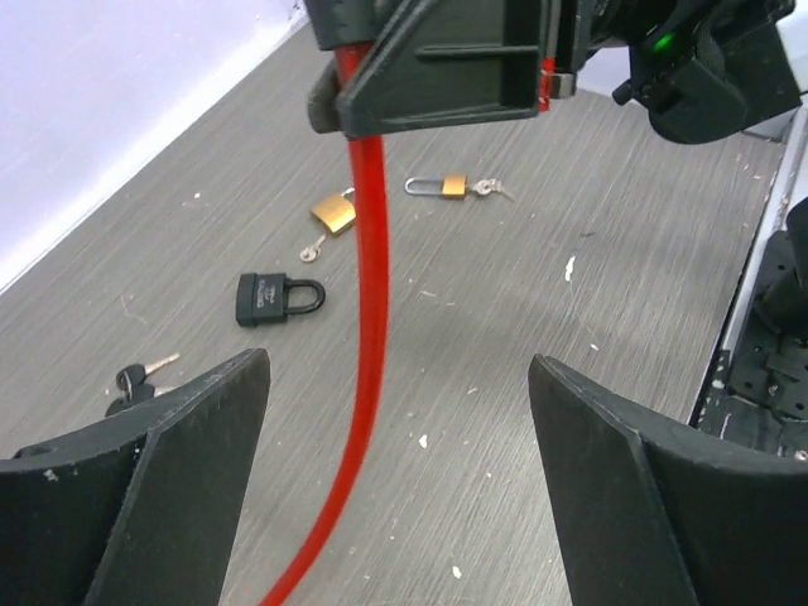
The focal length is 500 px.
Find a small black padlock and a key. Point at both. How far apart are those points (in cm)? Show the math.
Small black padlock: at (261, 296), depth ≈ 50.4 cm
Key: at (133, 375), depth ≈ 49.3 cm
Difference across the image ≈ 15.0 cm
Depth difference = 50.4 - 49.3 = 1.1 cm
Distance = √(difference across the image² + depth difference²) = √(15.0² + 1.1²) = 15.0 cm
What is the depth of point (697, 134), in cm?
26.2
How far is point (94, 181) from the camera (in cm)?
63.2
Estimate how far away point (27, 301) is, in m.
0.56
